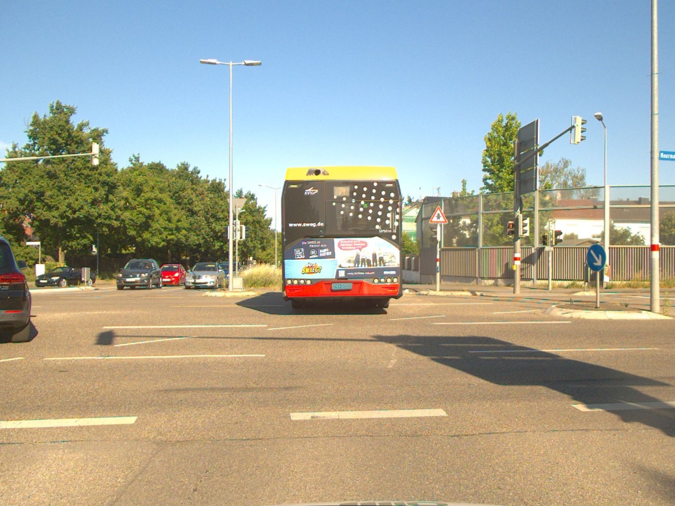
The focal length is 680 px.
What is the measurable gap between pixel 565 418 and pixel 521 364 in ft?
9.07

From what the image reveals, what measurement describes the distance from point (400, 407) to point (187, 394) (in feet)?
7.58

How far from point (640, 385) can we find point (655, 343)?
342 cm

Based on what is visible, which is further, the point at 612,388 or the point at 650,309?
the point at 650,309

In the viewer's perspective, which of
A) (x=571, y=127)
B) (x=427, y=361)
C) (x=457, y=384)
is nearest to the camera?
(x=457, y=384)

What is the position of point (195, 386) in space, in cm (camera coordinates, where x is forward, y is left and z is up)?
(766, 158, -142)

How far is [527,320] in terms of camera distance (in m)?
13.5

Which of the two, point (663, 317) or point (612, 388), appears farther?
point (663, 317)

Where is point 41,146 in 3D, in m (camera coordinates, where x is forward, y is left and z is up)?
(55.81, 23.91, 8.26)

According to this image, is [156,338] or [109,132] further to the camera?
[109,132]

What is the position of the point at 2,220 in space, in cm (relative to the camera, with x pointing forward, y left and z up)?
(5374, 2600, 242)

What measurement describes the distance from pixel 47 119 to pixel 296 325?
165 ft

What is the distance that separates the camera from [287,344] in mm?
10556

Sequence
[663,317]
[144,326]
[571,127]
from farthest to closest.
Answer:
[571,127] > [663,317] > [144,326]

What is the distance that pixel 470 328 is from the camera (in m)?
12.4

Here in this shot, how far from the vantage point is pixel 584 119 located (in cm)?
2316

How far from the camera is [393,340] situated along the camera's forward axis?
1098 centimetres

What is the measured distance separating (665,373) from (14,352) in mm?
8918

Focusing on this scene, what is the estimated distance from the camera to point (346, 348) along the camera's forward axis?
10132 millimetres

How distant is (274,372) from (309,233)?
5.69 m

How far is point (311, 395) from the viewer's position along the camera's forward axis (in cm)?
717

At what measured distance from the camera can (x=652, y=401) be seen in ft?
22.3

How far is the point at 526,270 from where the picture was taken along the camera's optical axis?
129 ft
